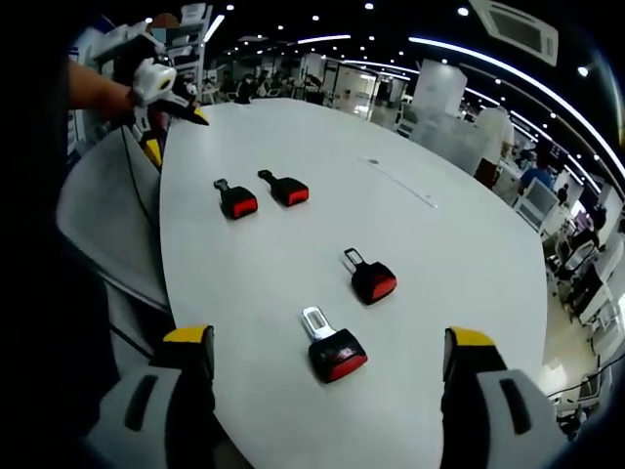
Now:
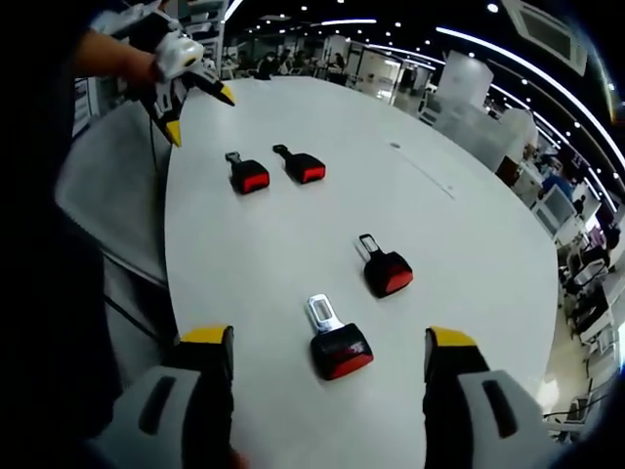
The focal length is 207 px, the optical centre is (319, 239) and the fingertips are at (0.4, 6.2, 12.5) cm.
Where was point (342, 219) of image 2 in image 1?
[326, 235]
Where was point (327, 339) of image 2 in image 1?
[324, 345]
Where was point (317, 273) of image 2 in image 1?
[307, 286]
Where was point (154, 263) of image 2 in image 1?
[155, 287]
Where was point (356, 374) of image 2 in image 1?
[354, 375]
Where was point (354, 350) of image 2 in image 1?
[349, 352]
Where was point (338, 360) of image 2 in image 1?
[335, 363]
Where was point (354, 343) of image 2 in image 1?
[348, 346]
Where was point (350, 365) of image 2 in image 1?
[347, 367]
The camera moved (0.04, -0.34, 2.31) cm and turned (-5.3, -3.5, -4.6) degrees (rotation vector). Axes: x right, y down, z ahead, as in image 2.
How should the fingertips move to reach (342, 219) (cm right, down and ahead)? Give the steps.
In image 1: (326, 235)
Lens distortion: small
With the camera's turn undone = (326, 235) rotated by (5.3, 3.5, 4.6) degrees = (340, 217)
Parallax in x = 340 - 342 = -2 px, too small to triangulate
Estimated depth ≈ 30.9 cm
Right of the camera = (x - centre x) × depth / focal length = (342 - 319) × 30.9 / 207 = 3.4 cm
Down from the camera = (y - centre y) × depth / focal length = (219 - 239) × 30.9 / 207 = -3.0 cm
Offset = (right, down, depth) - fingertips = (3.4, -3.0, 30.9) - (0.4, 6.2, 12.5) = (3.0, -9.2, 18.4) cm
Between the fingers? no
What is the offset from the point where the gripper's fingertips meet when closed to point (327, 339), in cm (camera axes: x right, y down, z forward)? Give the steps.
In image 1: (324, 345)
Lens distortion: too large to triangulate
Estimated depth ≈ 17.3 cm
Right of the camera ≈ 0.7 cm
Down from the camera ≈ 9.1 cm
Offset = (right, down, depth) - fingertips = (0.7, 9.1, 17.3) - (0.4, 6.2, 12.5) = (0.3, 2.9, 4.8) cm
Between the fingers? no
